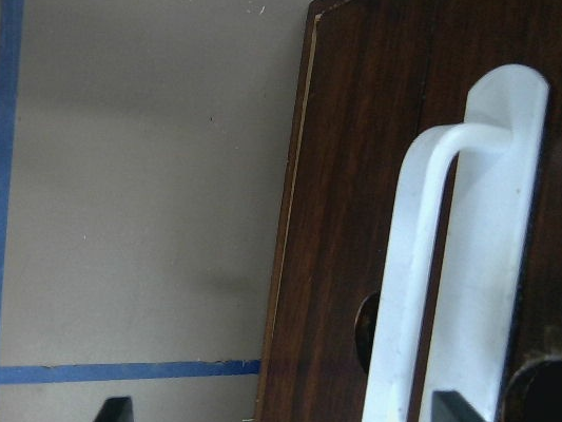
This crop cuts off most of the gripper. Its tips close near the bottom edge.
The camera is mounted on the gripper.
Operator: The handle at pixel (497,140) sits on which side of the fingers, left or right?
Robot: right
